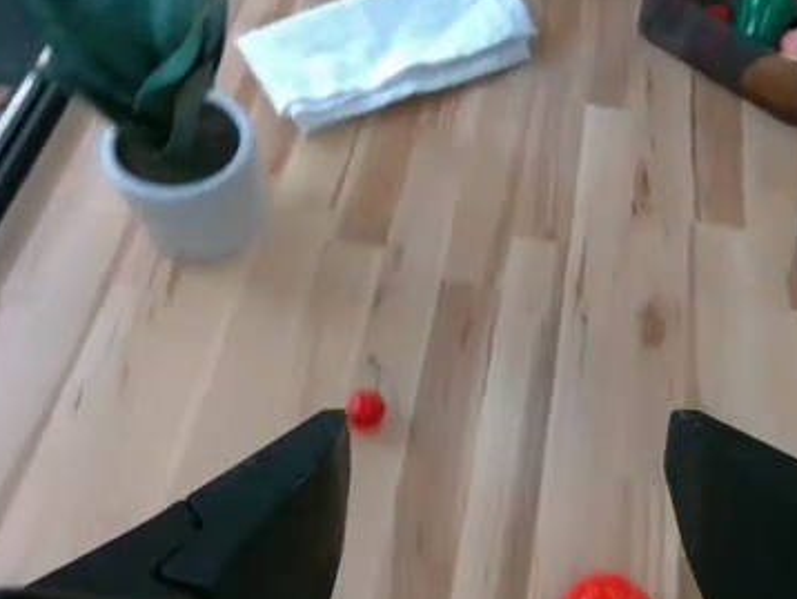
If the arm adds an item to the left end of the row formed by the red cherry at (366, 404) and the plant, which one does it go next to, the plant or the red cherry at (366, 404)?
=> the plant
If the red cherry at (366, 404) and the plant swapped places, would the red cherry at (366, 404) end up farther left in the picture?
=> yes
